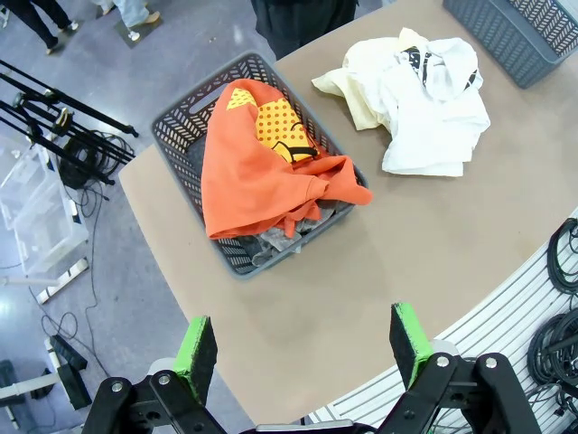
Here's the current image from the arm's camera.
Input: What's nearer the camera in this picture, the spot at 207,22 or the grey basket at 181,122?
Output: the grey basket at 181,122
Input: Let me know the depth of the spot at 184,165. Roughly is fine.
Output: Roughly 0.54 m from the viewpoint.
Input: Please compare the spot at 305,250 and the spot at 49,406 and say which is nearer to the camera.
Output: The closer one is the spot at 305,250.
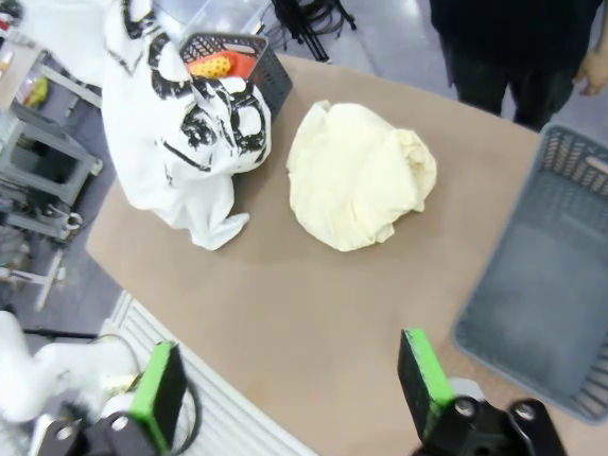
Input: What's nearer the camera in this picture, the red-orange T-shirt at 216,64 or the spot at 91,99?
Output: the red-orange T-shirt at 216,64
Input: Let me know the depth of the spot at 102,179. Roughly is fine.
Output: Roughly 2.25 m from the viewpoint.
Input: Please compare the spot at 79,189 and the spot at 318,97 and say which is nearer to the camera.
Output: The closer one is the spot at 318,97.
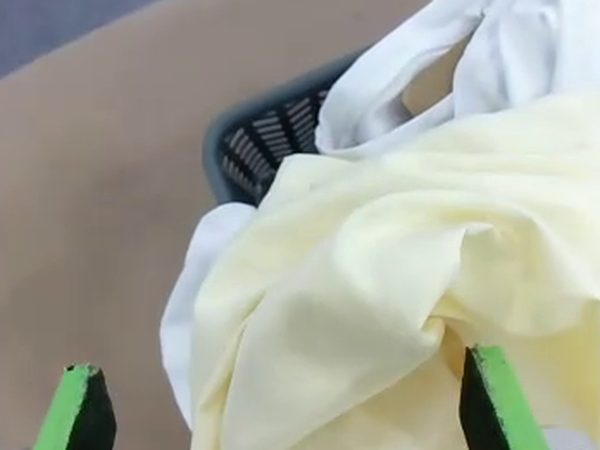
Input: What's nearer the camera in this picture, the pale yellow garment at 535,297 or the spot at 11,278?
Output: the pale yellow garment at 535,297
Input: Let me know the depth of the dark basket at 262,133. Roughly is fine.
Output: Roughly 0.33 m from the viewpoint.
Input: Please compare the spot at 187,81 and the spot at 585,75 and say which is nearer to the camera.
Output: The closer one is the spot at 585,75.
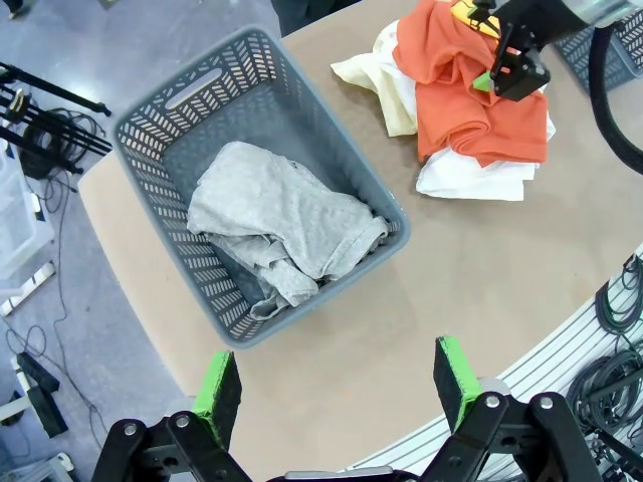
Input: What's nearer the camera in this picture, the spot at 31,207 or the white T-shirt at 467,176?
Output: the white T-shirt at 467,176
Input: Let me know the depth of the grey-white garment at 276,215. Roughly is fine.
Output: Roughly 0.39 m from the viewpoint.
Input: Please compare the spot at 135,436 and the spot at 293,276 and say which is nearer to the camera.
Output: The closer one is the spot at 135,436.
